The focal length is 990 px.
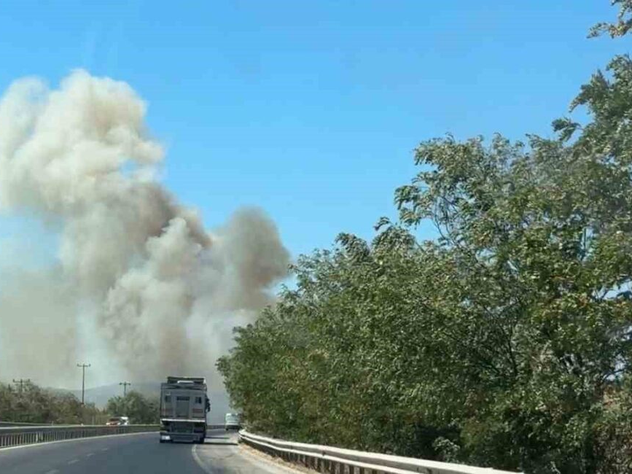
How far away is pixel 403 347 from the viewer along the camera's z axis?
19.9 m

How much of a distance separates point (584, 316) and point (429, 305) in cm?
429

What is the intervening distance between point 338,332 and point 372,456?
760 cm

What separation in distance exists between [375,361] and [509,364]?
9.61 feet

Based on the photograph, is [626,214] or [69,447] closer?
[626,214]

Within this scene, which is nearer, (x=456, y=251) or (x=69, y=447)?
(x=456, y=251)

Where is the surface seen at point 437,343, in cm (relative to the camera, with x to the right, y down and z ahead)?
(238, 209, 1956)

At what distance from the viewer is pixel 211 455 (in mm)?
40733

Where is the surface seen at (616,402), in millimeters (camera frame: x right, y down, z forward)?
(5013, 2770, 16673)

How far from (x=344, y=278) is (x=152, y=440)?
3667 cm

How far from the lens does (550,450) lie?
65.8 ft

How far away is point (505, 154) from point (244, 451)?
3013 centimetres

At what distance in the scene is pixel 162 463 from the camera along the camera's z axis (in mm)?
31804

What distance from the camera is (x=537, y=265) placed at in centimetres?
1723

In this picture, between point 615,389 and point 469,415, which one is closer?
point 615,389

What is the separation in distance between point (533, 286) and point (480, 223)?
2008 millimetres

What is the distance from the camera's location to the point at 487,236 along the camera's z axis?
18.7 m

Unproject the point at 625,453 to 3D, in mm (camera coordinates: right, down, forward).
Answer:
(6145, 4300, 19864)

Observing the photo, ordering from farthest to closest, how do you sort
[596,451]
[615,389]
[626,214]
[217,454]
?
[217,454], [596,451], [615,389], [626,214]

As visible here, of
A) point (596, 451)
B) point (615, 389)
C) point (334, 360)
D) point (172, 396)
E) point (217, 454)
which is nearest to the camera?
point (615, 389)

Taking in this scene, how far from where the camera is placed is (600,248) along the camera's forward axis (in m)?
14.5

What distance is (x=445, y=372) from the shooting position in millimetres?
19930

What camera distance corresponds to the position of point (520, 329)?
19252 millimetres
